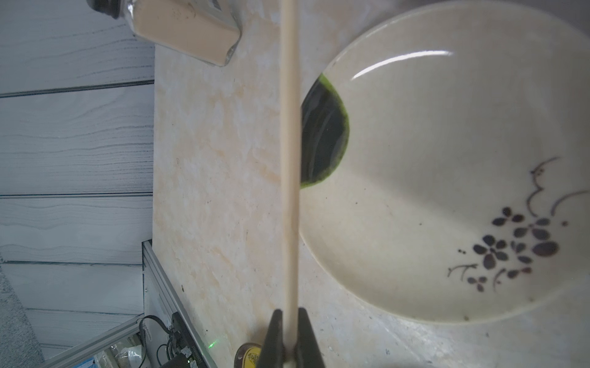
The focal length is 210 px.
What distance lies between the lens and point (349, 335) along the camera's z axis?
6.85 inches

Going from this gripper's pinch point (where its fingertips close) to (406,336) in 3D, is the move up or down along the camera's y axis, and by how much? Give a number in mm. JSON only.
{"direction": "down", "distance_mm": 41}

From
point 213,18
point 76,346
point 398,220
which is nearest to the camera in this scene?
point 398,220

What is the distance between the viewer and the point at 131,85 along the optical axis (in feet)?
1.185

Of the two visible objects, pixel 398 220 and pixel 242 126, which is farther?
pixel 242 126

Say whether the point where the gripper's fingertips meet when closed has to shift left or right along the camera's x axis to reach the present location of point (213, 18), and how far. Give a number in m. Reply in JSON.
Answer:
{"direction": "left", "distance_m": 0.066}

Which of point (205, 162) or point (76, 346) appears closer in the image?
point (205, 162)

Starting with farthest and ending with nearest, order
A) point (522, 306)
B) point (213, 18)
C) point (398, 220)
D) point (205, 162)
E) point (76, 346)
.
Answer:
point (76, 346) → point (205, 162) → point (213, 18) → point (398, 220) → point (522, 306)

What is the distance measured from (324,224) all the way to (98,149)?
1.434ft

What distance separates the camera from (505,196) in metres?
0.100

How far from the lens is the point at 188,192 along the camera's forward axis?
1.126 ft

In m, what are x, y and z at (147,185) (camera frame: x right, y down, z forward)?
(-0.320, -0.020, 0.461)

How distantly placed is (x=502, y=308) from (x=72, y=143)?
0.544 m

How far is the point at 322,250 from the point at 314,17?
0.170 meters

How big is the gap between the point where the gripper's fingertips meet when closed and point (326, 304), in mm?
104

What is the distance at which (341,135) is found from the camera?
14.3 centimetres

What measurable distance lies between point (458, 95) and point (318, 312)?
0.184 meters

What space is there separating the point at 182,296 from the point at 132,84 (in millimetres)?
386

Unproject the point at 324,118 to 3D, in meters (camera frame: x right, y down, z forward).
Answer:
(0.024, -0.051, 0.148)

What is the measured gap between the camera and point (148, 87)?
1.241 feet

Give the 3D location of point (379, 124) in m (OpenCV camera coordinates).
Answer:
(0.056, -0.042, 0.130)

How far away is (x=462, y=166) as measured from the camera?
0.109 meters

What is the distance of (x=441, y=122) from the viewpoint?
11.1 cm

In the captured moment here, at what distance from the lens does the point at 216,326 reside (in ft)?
1.121

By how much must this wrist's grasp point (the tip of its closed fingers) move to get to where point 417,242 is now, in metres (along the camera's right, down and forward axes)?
(0.078, -0.024, 0.033)

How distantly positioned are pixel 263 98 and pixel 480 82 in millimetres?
162

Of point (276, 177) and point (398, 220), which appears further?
point (276, 177)
